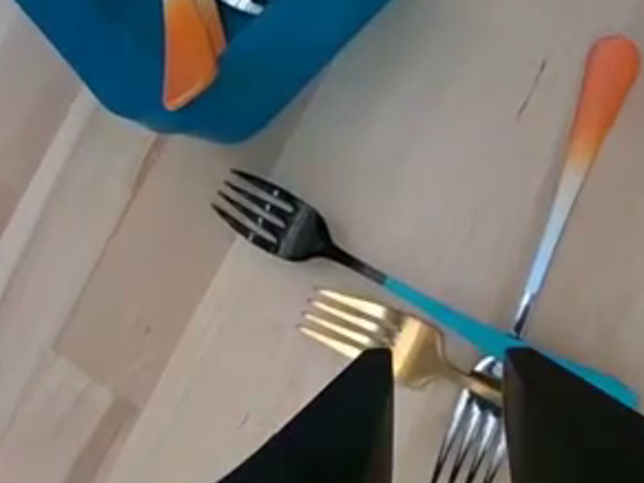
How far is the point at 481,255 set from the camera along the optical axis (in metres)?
0.254

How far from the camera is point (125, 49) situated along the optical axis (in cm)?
29.9

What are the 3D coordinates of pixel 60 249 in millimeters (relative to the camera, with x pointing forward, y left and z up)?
(301, 106, -3)

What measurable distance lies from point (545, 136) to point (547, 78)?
22 millimetres

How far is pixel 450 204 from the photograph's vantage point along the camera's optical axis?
26.0 cm

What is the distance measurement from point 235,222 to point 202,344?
0.048 metres

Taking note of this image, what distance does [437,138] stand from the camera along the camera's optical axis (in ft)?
0.869

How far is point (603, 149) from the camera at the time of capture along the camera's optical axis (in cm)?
24.8

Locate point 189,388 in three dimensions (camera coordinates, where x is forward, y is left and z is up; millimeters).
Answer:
(277, 50, -56)

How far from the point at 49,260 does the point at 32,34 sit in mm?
100

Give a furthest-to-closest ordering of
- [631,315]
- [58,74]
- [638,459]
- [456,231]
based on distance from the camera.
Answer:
1. [58,74]
2. [456,231]
3. [631,315]
4. [638,459]

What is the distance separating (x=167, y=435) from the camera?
0.277m

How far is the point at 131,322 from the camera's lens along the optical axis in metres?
0.288

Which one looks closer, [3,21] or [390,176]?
[390,176]

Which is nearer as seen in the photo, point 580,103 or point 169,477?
point 580,103

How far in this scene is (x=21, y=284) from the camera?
0.304 metres

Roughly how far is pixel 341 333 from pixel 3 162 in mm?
166
